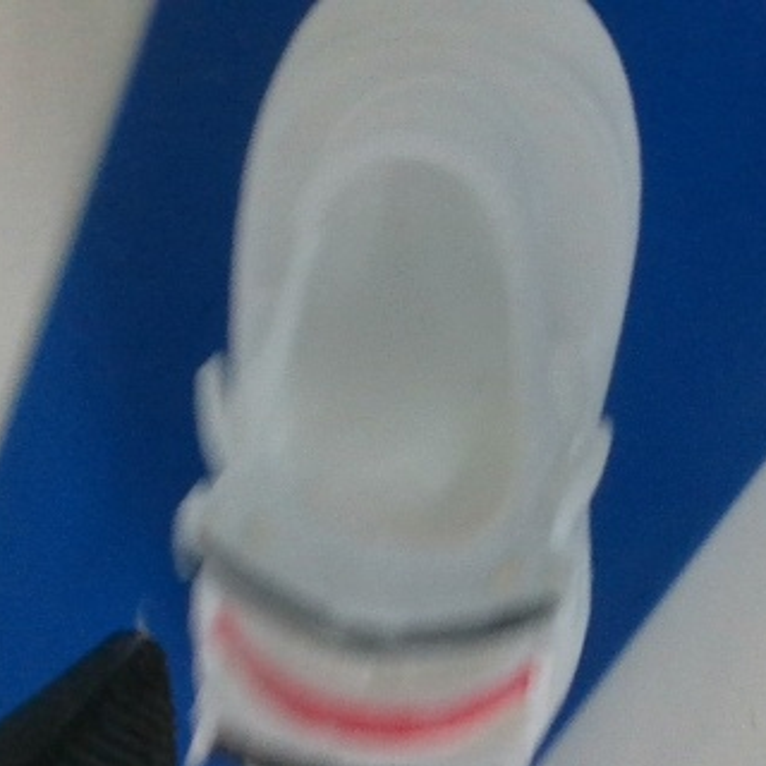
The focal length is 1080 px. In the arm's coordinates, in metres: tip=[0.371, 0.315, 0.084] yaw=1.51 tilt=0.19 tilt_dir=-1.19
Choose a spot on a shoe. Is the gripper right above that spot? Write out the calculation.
Shoe: at (381, 525)
Spot straight below the gripper: (534, 513)
Gap right in the picture ≈ -0.022 m
Gap up in the picture ≈ -0.002 m
Picture right, in the arm's axes = (cos(yaw), sin(yaw)) = (cos(1.51), sin(1.51)) = (0.061, 0.998)
Picture up, in the arm's axes = (-sin(yaw), cos(yaw)) = (-0.998, 0.061)
Move = gap right × picture right + gap up × picture up = -0.022 × (0.061, 0.998) + (-0.002) × (-0.998, 0.061) = (0.001, -0.022) m
Target = tip + move = (0.371, 0.315) + (0.001, -0.022) = (0.372, 0.293) m
Distance to move = √(0.001² + (-0.022)²) = 0.022 m
Lined up (within 0.02 m)? 0.022 ≥ 0.02, so no
